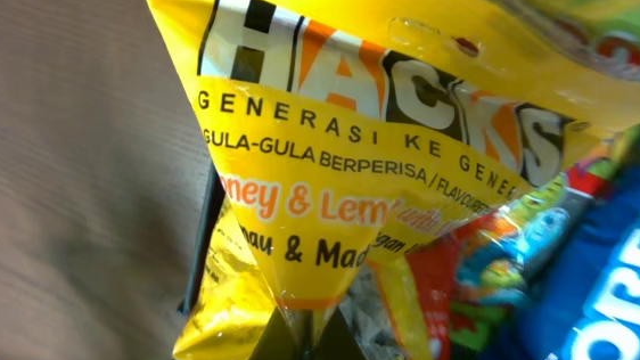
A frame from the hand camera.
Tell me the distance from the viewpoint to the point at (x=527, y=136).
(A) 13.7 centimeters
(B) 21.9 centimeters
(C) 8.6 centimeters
(A)

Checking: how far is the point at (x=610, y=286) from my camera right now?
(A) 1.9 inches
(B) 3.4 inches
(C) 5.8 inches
(C)

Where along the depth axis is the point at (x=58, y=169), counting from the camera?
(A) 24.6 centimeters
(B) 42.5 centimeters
(A)

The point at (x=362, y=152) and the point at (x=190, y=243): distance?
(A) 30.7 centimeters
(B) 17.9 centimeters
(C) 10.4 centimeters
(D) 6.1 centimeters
(B)

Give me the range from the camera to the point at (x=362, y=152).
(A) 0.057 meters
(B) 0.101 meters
(B)

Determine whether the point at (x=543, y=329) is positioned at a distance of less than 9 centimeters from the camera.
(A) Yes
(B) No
(B)

